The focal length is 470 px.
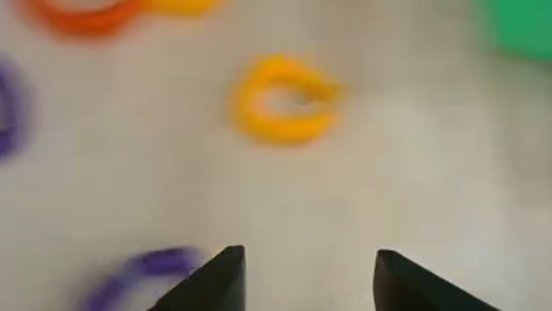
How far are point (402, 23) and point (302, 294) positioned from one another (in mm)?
183

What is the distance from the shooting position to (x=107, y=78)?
0.641 feet

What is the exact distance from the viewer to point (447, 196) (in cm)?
25.7

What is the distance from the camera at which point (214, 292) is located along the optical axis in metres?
0.08

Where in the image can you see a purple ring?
[132, 292]

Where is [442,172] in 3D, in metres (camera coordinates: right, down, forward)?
(0.092, 0.010, 0.262)

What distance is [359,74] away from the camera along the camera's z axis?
0.26 meters

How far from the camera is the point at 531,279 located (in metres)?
0.26

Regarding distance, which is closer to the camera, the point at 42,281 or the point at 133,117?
the point at 42,281

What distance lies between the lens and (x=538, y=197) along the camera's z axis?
0.958 ft

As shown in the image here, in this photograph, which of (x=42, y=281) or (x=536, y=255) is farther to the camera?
(x=536, y=255)

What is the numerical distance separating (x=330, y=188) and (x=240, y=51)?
8.0cm

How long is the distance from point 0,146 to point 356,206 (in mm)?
154

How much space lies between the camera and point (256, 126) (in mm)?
216

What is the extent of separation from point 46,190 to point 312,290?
0.376ft

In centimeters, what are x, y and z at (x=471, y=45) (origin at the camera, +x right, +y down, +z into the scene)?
(13.0, -7.3, 31.9)

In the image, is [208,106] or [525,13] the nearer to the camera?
[208,106]

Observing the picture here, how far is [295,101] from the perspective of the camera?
9.21 inches
